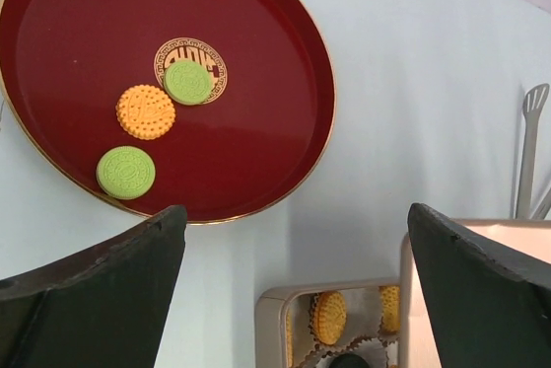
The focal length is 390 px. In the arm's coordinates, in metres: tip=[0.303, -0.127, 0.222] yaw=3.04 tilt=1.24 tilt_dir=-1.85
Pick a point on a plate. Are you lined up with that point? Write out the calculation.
Plate: at (93, 26)
Going straight down, the gripper lands at: (183, 257)
Error right in the image ≈ -0.097 m
Error up in the image ≈ 0.195 m
Image right, in the arm's axes = (cos(yaw), sin(yaw)) = (cos(3.04), sin(3.04)) = (-0.995, 0.101)
Image up, in the arm's axes = (-sin(yaw), cos(yaw)) = (-0.101, -0.995)
Move = error right * image right + error up * image up = -0.097 * (-0.995, 0.101) + 0.195 * (-0.101, -0.995) = (0.077, -0.204) m
New position = tip + move = (0.303, -0.127) + (0.077, -0.204) = (0.380, -0.331) m
Distance to move = sqrt(0.077^2 + (-0.204)^2) = 0.218 m
Lined up (within 0.02 m)? 0.218 >= 0.02, so no
